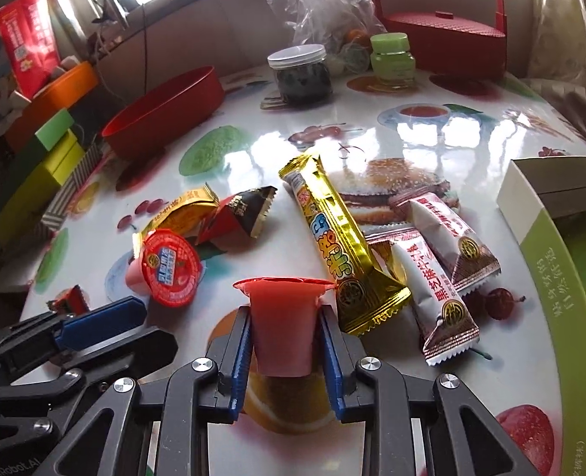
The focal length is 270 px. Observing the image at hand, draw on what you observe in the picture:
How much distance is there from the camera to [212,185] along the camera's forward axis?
0.743 feet

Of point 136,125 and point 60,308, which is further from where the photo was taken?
point 136,125

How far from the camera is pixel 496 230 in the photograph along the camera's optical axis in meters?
0.131

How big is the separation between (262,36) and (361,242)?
0.519 meters

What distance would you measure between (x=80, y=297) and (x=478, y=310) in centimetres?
27.2

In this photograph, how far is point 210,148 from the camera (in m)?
0.271

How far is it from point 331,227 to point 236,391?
0.299 feet

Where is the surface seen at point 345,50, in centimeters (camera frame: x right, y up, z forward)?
(7.6, 26.4, 29.9)

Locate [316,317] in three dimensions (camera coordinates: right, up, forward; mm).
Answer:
(10, -34, 109)

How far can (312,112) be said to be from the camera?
0.264m

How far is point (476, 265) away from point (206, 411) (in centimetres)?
13.1

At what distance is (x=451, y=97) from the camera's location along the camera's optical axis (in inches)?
9.21

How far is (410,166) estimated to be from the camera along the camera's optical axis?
7.12 inches

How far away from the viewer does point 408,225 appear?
13.8cm

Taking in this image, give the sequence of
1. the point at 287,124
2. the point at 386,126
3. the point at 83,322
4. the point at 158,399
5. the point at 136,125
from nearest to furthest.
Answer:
the point at 158,399, the point at 83,322, the point at 386,126, the point at 287,124, the point at 136,125

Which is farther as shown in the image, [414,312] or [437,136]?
[437,136]

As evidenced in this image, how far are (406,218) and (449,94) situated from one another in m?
0.218

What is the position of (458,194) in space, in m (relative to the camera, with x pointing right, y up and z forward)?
(0.114, 0.030, 0.154)

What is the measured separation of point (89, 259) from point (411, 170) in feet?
1.031

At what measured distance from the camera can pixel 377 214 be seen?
16.1 cm

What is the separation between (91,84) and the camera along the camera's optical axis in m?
0.403

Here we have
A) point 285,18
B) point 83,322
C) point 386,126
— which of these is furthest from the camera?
point 285,18

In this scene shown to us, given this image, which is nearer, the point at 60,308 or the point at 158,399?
the point at 158,399
